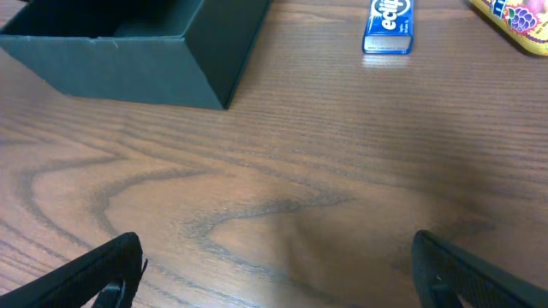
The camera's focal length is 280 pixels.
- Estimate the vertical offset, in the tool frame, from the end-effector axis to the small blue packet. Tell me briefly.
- You need 6.9 cm up.
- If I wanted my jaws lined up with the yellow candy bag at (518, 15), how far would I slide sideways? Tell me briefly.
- Maybe 17.9 cm right.
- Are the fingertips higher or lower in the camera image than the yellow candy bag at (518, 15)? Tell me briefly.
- In the camera image, the fingertips appear lower than the yellow candy bag at (518, 15).
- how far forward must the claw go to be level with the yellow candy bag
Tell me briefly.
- Around 15.4 cm forward.
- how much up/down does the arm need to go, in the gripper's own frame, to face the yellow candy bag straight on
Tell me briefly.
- Around 7.9 cm up, I think.
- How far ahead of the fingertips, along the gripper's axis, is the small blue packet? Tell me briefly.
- Roughly 17.3 cm.
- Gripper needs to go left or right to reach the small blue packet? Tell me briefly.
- Right, judging by the image.
